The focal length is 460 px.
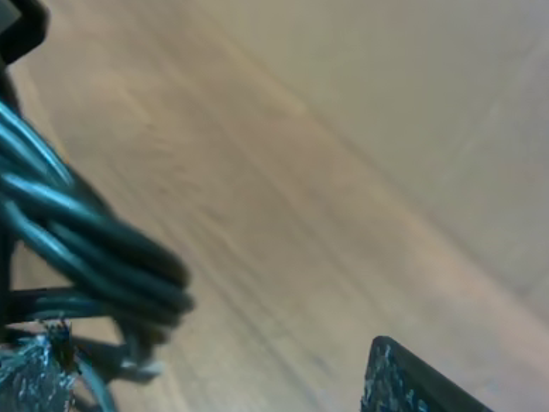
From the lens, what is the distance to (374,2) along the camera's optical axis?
23.50 inches

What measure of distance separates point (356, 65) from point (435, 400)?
615 mm

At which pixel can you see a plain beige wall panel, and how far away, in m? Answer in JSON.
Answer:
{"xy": [453, 107], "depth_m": 0.543}

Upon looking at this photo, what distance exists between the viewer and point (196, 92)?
0.674 metres

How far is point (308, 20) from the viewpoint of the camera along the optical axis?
693 millimetres

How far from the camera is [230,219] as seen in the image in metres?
0.499

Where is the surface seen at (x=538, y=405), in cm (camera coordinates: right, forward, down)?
(23.1, 43.5, 17.6)

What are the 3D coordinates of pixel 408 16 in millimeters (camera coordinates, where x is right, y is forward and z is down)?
(160, 564, -230)

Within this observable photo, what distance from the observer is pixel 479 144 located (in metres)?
0.529

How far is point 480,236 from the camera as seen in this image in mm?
550

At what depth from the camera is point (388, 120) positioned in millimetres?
614

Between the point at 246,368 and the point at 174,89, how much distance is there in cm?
43.9

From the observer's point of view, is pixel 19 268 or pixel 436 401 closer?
pixel 436 401

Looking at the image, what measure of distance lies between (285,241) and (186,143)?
189 millimetres

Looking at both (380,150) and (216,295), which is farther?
(380,150)

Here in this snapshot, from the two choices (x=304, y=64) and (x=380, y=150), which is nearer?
(x=380, y=150)

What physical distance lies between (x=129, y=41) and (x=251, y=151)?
328 mm

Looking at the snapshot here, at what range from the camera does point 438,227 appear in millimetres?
585
